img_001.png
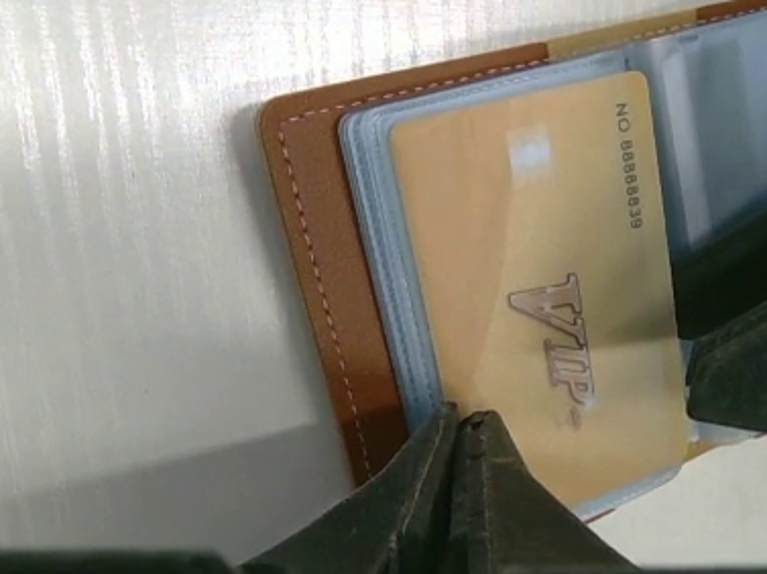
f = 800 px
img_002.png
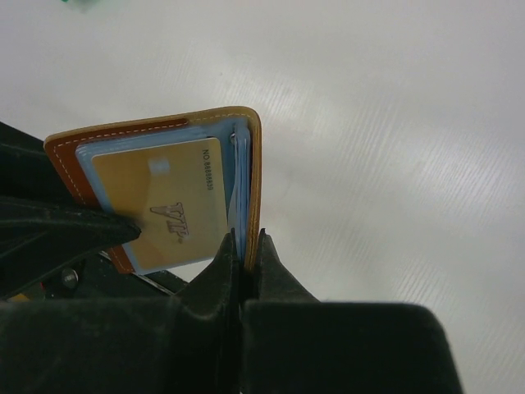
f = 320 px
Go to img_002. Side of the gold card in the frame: left.
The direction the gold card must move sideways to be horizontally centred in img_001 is left.
